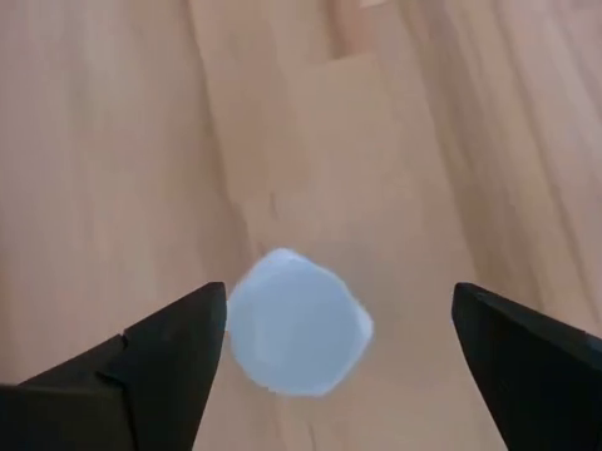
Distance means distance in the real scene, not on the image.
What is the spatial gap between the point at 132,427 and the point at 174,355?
1.5 cm

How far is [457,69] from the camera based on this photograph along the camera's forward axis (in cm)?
21.8

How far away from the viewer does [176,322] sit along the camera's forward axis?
0.08 m

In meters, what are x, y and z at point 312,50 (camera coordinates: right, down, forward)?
(0.007, -0.096, 0.224)

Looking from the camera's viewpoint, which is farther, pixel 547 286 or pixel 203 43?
pixel 203 43

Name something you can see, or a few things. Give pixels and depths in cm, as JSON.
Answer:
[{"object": "white-capped bottle", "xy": [297, 321], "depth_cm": 12.8}]

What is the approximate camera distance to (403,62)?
0.22 meters

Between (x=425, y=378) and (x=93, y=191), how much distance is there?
196 mm

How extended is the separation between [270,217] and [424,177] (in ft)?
0.27

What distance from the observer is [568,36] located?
21.8 cm

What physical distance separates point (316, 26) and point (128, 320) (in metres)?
0.19

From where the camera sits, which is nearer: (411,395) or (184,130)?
(411,395)

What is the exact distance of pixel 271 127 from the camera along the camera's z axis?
0.716 ft

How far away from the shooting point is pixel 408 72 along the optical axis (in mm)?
219

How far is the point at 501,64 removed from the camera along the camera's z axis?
0.713 ft

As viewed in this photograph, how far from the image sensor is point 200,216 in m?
0.21

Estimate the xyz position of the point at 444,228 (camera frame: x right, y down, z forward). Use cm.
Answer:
(7.3, 0.2, 20.5)

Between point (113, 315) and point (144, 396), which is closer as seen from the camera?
point (144, 396)
